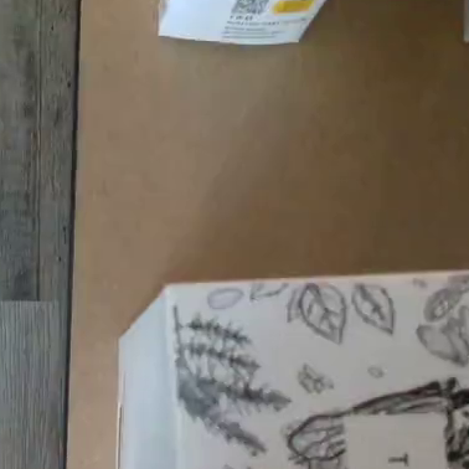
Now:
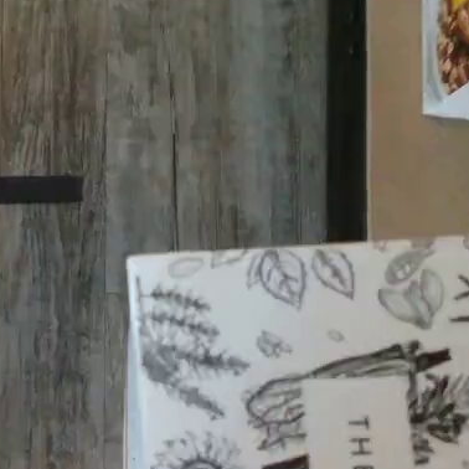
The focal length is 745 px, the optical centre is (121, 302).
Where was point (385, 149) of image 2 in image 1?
[101, 84]
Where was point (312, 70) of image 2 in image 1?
out of view
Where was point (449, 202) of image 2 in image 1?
[194, 163]
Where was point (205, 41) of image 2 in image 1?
out of view
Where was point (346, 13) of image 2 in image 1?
out of view
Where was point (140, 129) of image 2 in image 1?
out of view
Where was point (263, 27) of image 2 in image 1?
out of view
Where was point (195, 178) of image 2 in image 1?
out of view
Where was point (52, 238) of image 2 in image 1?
out of view
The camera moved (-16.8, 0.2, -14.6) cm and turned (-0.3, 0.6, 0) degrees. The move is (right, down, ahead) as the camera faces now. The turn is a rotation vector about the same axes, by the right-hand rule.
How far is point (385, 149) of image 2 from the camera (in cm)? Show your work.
Match in image 1: (101, 84)
Lens distortion: small
Corrected for the turn = (101, 84) rotated by (0.3, -0.6, 0) degrees = (93, 80)
Disparity in x = 93 − 385 = -292 px
Pixels from centre = 93 − 121 = -28 px
Depth = (focal length × move right − pixels from centre × move ahead) / disparity = (745 × (-16.8) − (-28) × (-14.6)) / (-292) = (-12516 − 408.8) / (-292) = -12924.8 / (-292) = 44.3 cm
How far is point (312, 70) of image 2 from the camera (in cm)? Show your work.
Match in image 1: out of view, so can't triangulate
Depth by eye ≈ 52.6 cm
